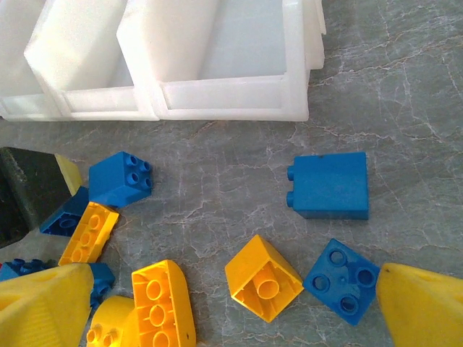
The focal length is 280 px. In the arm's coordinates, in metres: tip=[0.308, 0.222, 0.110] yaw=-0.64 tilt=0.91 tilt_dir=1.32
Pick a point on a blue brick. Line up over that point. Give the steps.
Blue brick: at (340, 278)
Where the gripper would land: (297, 277)
Error right in the image ≈ 0.024 m
Error up in the image ≈ -0.001 m
Image right, in the arm's axes = (cos(yaw), sin(yaw)) = (cos(-0.64), sin(-0.64)) = (0.802, -0.597)
Image up, in the arm's axes = (-sin(yaw), cos(yaw)) = (0.597, 0.802)
Move = error right × image right + error up × image up = 0.024 × (0.802, -0.597) + (-0.001) × (0.597, 0.802) = (0.019, -0.015) m
New position = tip + move = (0.308, 0.222) + (0.019, -0.015) = (0.327, 0.207) m
Distance to move = √(0.019² + (-0.015)²) = 0.024 m
Lined up before the move (within 0.02 m)? 0.024 ≥ 0.02, so no
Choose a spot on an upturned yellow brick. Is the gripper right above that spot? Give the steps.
Upturned yellow brick: at (262, 277)
Where the gripper would land: (297, 277)
Error right in the image ≈ -0.017 m
Error up in the image ≈ 0.000 m
Image right, in the arm's axes = (cos(yaw), sin(yaw)) = (cos(-0.64), sin(-0.64)) = (0.802, -0.597)
Image up, in the arm's axes = (-sin(yaw), cos(yaw)) = (0.597, 0.802)
Move = error right × image right + error up × image up = -0.017 × (0.802, -0.597) + 0.000 × (0.597, 0.802) = (-0.014, 0.010) m
New position = tip + move = (0.308, 0.222) + (-0.014, 0.010) = (0.294, 0.232) m
Distance to move = √((-0.014)² + 0.010²) = 0.017 m
Lined up (within 0.02 m)? 0.017 < 0.02, so yes
